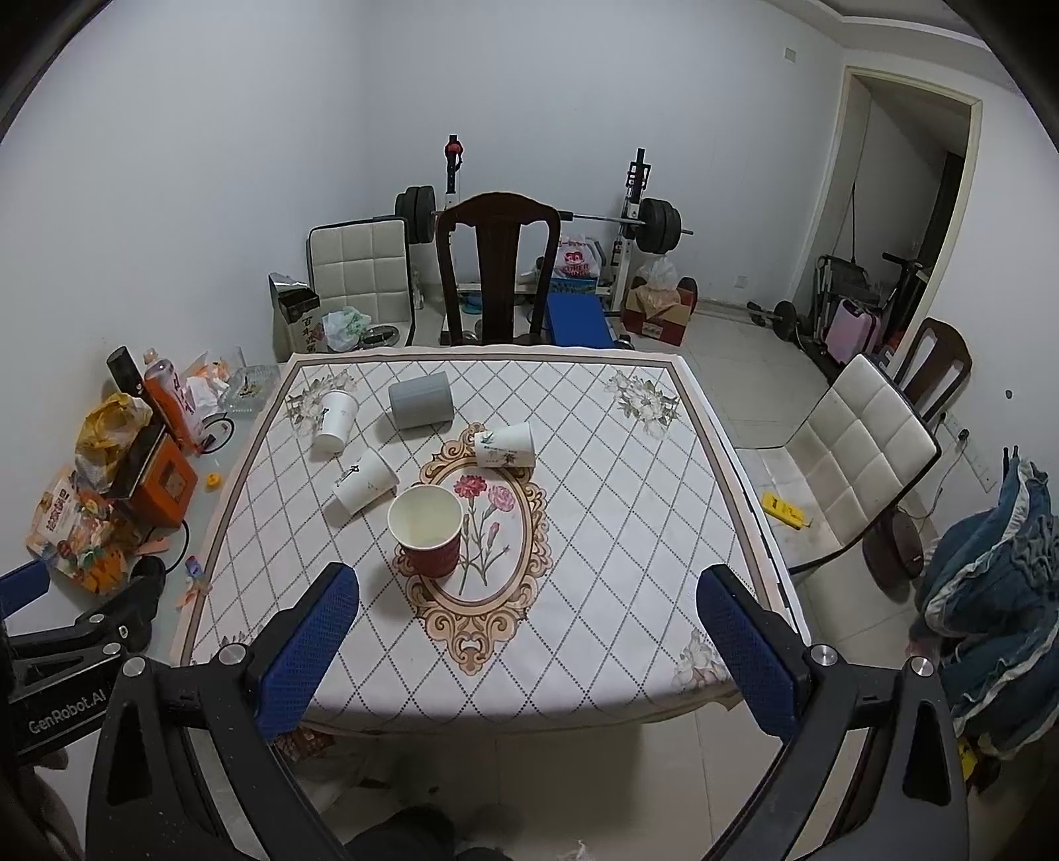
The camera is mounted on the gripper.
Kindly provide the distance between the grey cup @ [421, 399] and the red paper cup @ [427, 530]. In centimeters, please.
My estimate is 26.5 cm.
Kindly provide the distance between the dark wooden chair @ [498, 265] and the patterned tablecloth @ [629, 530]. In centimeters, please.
My estimate is 107.3 cm.
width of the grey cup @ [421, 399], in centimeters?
That'd be about 10.1 cm.
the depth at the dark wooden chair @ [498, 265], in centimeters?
Looks like 130.1 cm.
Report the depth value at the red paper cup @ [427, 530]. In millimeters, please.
Depth: 442 mm.
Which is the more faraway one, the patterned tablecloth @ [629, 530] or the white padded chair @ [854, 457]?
I think the white padded chair.
